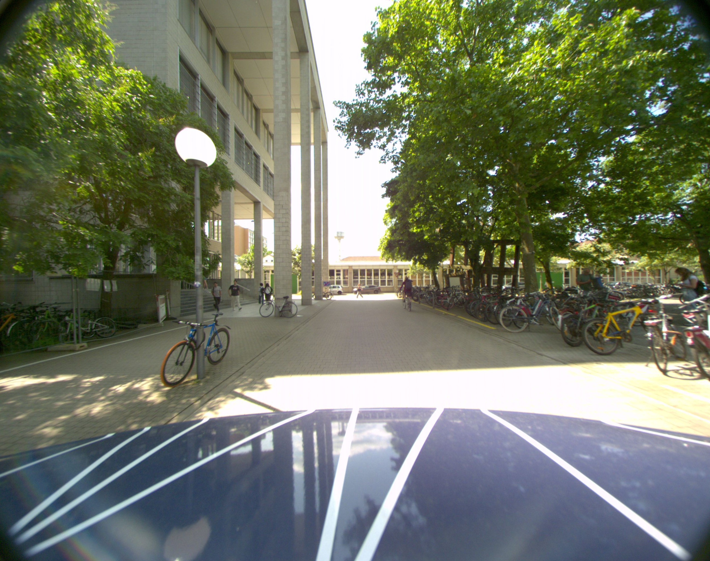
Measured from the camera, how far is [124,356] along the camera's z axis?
224 inches

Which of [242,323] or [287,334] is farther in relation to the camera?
[242,323]

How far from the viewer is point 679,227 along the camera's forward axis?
20716 mm

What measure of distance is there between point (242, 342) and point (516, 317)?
7.77 m

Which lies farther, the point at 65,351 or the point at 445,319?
the point at 445,319

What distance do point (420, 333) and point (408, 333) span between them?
1.27ft

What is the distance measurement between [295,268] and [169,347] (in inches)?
1318

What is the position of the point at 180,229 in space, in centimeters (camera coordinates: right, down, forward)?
(-623, -189, 883)

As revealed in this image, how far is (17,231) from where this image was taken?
172 inches

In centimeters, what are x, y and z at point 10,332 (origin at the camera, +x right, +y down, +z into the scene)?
(-831, 118, 600)

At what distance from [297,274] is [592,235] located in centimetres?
3435

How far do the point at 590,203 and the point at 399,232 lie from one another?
32.0 feet

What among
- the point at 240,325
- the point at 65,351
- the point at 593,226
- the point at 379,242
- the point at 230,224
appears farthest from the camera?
the point at 379,242

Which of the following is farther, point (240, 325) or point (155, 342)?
point (240, 325)

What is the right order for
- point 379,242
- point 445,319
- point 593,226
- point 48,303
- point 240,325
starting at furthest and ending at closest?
point 379,242, point 593,226, point 48,303, point 445,319, point 240,325

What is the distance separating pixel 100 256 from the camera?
16.6ft

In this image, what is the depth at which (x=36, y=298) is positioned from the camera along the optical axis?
1130 cm

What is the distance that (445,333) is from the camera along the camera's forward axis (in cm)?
788

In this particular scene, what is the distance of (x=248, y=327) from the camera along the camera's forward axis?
9328 millimetres

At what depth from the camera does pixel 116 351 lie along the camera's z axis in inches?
243

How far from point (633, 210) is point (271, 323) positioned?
16183 millimetres

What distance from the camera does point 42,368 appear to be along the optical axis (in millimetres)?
4934

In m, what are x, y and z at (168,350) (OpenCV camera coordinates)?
(-4.68, 1.67, 6.20)
